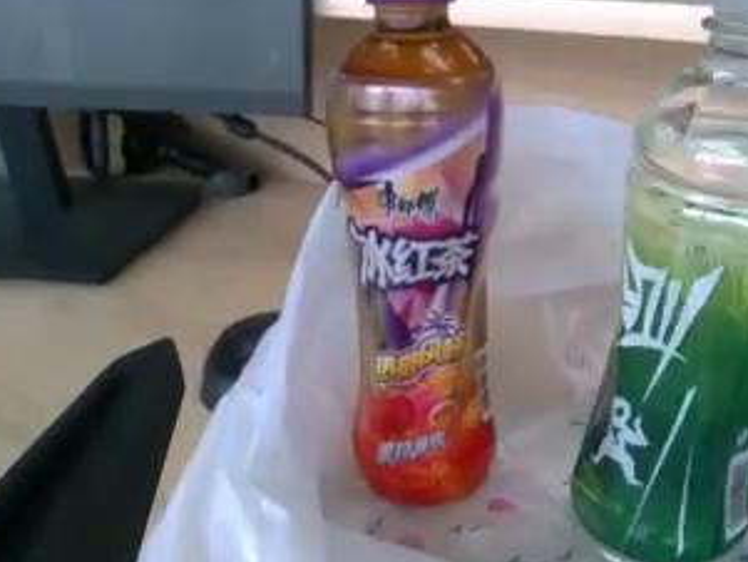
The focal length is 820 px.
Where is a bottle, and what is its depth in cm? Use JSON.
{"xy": [413, 95], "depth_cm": 27.3}
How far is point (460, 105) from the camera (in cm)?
27.4
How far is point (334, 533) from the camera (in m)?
0.329
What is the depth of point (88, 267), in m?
0.565
